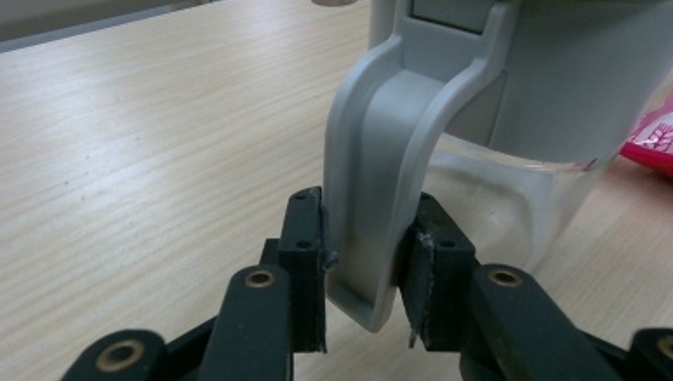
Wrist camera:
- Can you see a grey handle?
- Yes.
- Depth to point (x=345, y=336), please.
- 129 mm.
